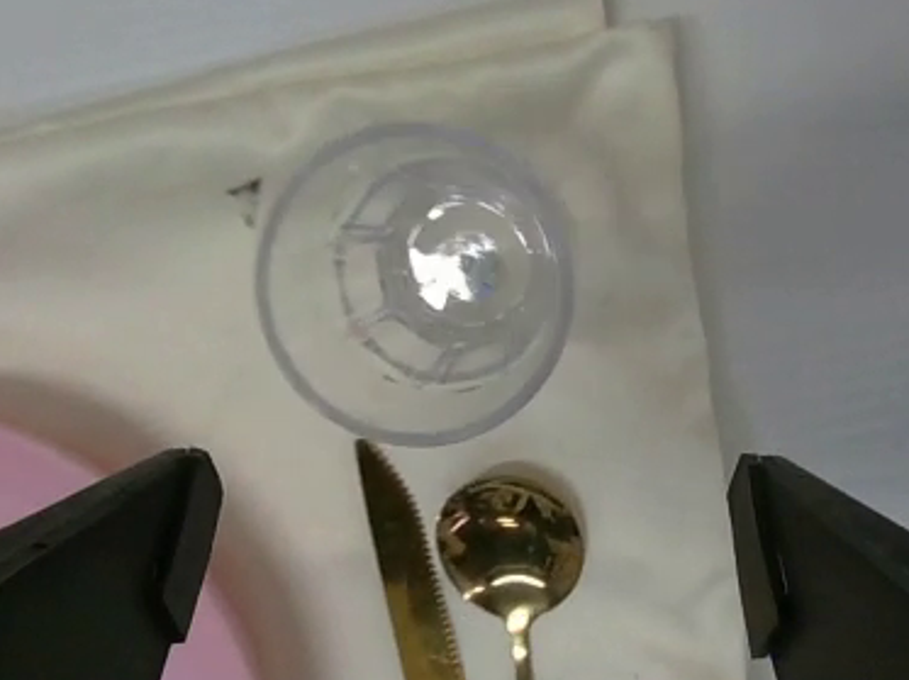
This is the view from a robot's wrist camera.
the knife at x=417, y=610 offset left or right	Left by 20mm.
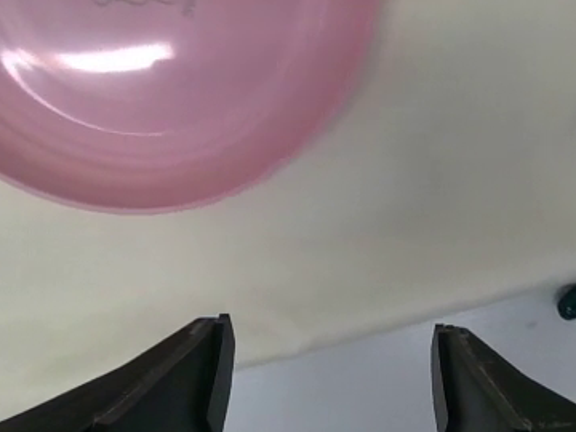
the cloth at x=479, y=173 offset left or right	Right by 68mm.
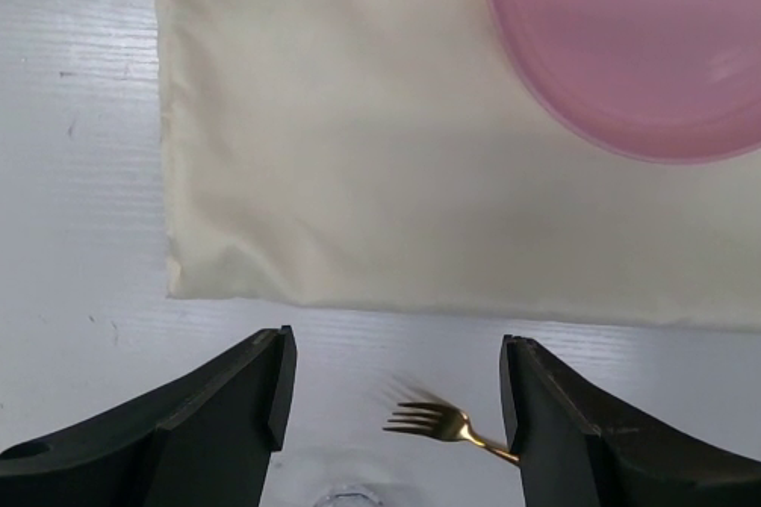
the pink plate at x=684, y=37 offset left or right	Right by 132mm.
